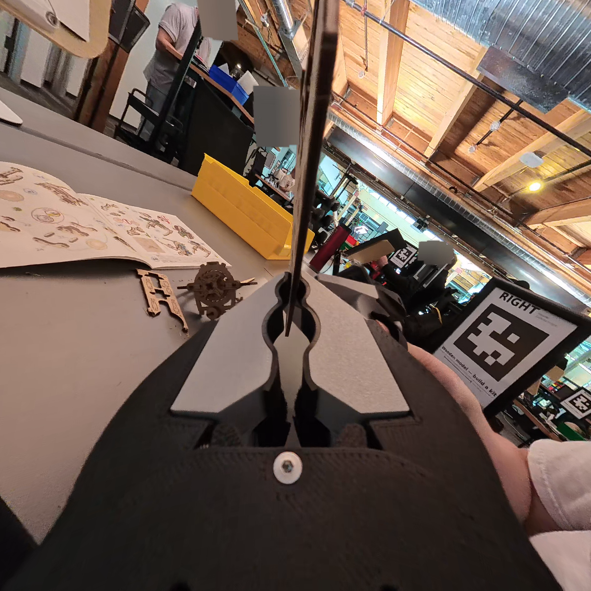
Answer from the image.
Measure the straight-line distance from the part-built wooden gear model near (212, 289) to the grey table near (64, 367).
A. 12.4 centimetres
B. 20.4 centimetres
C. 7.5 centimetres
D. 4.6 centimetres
A. 12.4 centimetres

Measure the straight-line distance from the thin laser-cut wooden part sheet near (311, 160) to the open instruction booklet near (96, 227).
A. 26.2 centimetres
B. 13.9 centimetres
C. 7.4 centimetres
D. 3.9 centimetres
A. 26.2 centimetres

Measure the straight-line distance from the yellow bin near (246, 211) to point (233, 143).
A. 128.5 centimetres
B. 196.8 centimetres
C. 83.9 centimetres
C. 83.9 centimetres

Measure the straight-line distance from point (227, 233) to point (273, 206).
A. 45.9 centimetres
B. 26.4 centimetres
B. 26.4 centimetres

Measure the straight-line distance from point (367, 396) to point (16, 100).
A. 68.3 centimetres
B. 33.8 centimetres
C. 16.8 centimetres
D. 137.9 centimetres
A. 68.3 centimetres

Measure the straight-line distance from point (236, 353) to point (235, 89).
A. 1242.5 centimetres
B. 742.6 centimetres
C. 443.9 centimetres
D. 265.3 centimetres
D. 265.3 centimetres

